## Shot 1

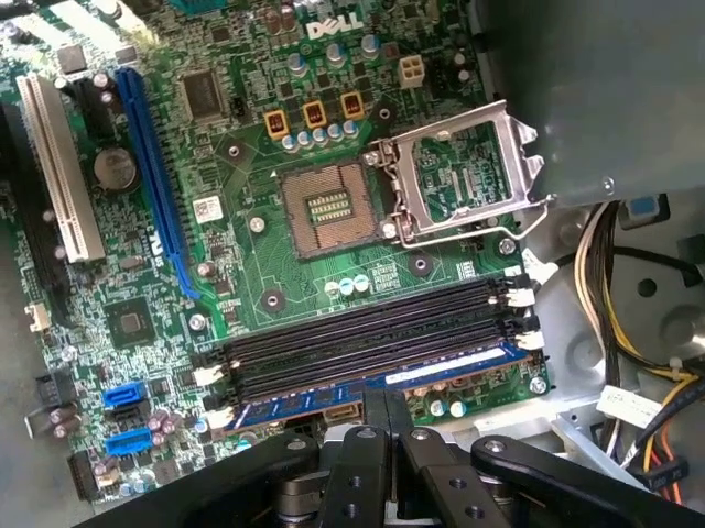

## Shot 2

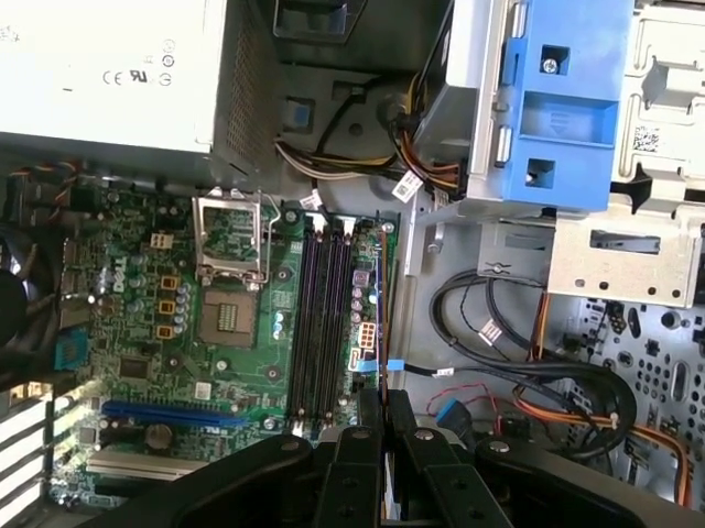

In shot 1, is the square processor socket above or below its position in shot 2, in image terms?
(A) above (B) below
A
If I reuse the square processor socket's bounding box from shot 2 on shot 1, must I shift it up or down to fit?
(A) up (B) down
A
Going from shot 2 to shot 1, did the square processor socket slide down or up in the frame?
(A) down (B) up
B
